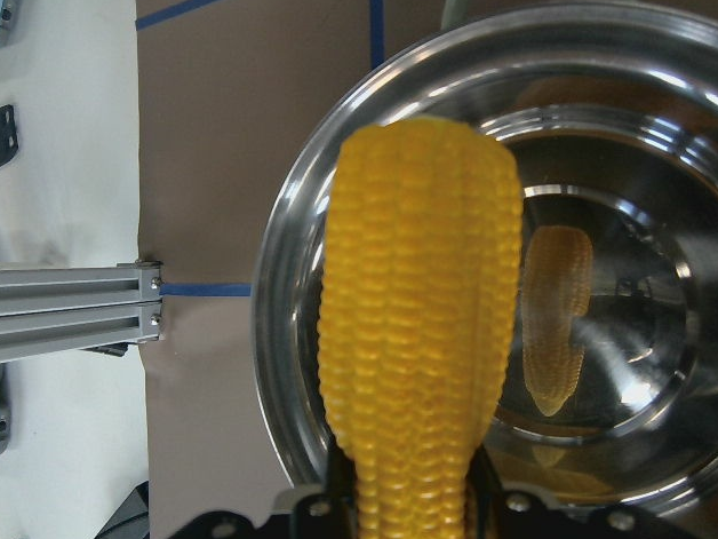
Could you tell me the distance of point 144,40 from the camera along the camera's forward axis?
1.508 ft

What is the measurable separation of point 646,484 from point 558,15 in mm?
209

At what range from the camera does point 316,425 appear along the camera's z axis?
9.94 inches

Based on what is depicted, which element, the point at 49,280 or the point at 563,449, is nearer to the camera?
the point at 563,449

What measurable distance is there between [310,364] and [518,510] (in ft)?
0.526

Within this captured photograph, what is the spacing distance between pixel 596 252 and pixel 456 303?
160mm

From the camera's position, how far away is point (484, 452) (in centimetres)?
14.0

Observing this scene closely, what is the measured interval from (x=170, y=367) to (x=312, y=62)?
278 mm

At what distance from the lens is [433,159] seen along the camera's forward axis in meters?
0.134

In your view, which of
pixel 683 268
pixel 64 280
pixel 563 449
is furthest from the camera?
pixel 64 280

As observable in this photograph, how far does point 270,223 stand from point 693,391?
0.692ft

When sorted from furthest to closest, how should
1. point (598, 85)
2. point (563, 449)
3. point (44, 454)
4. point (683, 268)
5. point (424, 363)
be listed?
point (44, 454), point (563, 449), point (683, 268), point (598, 85), point (424, 363)

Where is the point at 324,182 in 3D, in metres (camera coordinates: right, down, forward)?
(-0.016, -0.040, 0.242)

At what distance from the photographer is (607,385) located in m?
0.264

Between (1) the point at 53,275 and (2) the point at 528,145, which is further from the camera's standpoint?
(1) the point at 53,275

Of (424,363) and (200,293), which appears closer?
(424,363)

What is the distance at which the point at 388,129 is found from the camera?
138 millimetres

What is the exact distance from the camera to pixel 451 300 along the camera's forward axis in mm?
134

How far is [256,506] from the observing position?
41.7 cm

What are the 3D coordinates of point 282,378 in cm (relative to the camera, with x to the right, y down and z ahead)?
(-3.6, 5.1, 25.0)

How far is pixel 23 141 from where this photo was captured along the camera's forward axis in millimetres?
679

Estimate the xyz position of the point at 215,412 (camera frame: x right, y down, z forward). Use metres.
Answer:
(-0.118, 0.117, 0.435)

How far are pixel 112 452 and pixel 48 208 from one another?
1.009 feet
